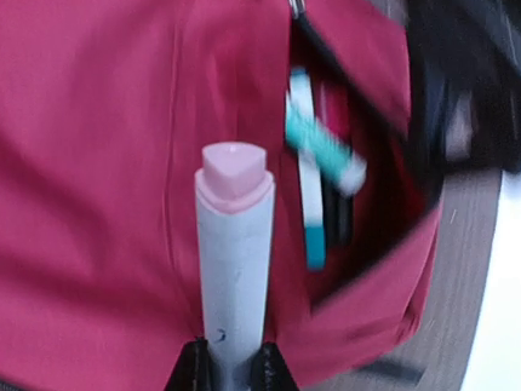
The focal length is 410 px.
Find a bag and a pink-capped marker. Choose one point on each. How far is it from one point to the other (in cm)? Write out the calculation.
Bag: pixel (64, 27), depth ≈ 18.5 cm
Pink-capped marker: pixel (234, 183), depth ≈ 6.0 cm
Gap across the image ≈ 10.0 cm
Depth gap = 18.5 - 6.0 = 12.5 cm
Distance = √(gap across the image² + depth gap²) = √(10.0² + 12.5²) = 16.0 cm
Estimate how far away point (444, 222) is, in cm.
45.2
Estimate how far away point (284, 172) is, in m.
0.241
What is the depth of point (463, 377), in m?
0.490
